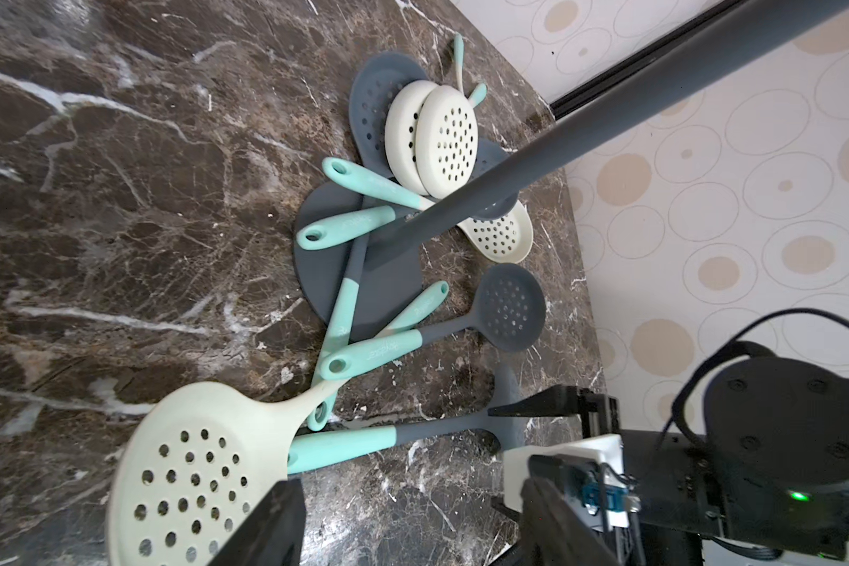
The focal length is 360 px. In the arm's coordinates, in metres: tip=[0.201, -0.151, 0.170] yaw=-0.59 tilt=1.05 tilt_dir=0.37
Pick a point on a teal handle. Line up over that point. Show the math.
Teal handle: at (374, 352)
Where the gripper would land: (220, 456)
Gap right in the image ≈ 0.091 m
Gap up in the image ≈ 0.061 m
Image right, in the arm's axes = (cos(yaw), sin(yaw)) = (cos(-0.59), sin(-0.59)) = (0.831, -0.556)
Image up, in the arm's axes = (-sin(yaw), cos(yaw)) = (0.556, 0.831)
Move = gap right × image right + gap up × image up = 0.091 × (0.831, -0.556) + 0.061 × (0.556, 0.831) = (0.110, 0.000) m
Target = tip + move = (0.201, -0.151) + (0.110, 0.000) = (0.311, -0.151) m
Distance to move = √(0.110² + 0.000²) = 0.110 m
Already lined up (within 0.02 m)? 0.110 ≥ 0.02, so no
